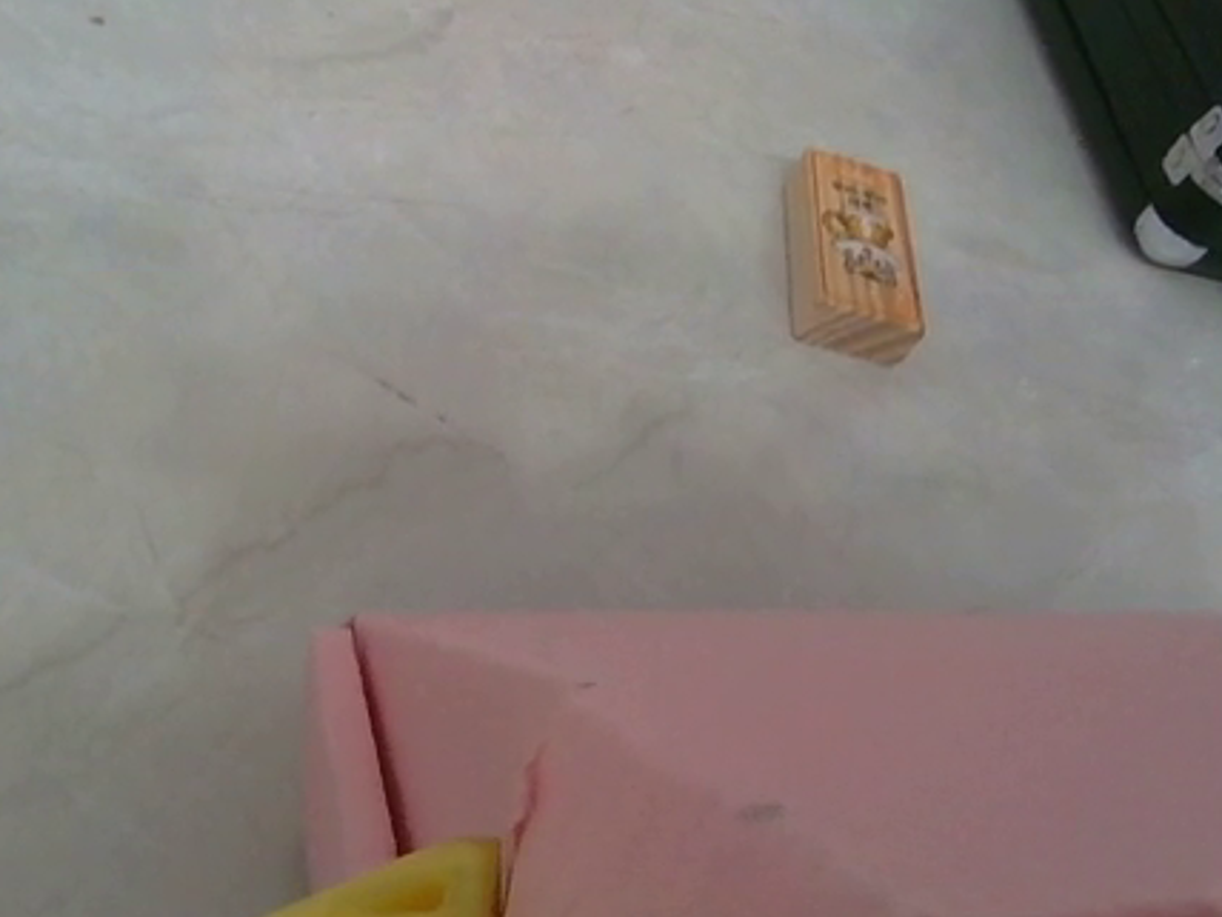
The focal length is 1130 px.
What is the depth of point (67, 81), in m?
0.262
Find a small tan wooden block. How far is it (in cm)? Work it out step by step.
Location: (855, 292)
Opposite edges: (788, 260), (911, 256)
Apparent size = √((911 - 788)² + (260 - 256)²) = 123 px
True size ≈ 3.1 cm
Depth = focal length · true size / apparent size = 1130 · 3.1 / 123 = 28.5 cm
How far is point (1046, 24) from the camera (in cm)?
40.5
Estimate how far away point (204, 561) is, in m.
0.205
